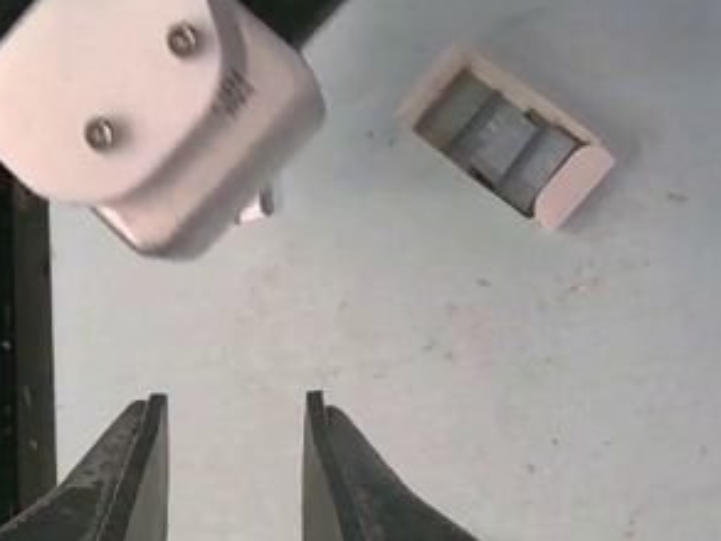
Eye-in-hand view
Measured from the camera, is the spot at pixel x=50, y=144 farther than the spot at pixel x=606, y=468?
Nope
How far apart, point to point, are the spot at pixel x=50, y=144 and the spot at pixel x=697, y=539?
Straight line: 22.8 cm.
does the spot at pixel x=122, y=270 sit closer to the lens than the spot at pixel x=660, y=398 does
Nope
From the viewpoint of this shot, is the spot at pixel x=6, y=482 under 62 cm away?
Yep
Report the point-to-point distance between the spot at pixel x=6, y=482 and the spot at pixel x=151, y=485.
Around 29.4 cm.
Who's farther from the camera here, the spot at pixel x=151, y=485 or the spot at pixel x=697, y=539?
The spot at pixel x=697, y=539 is the farther one.
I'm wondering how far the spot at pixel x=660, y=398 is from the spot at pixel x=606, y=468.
They're about 2.6 cm apart.
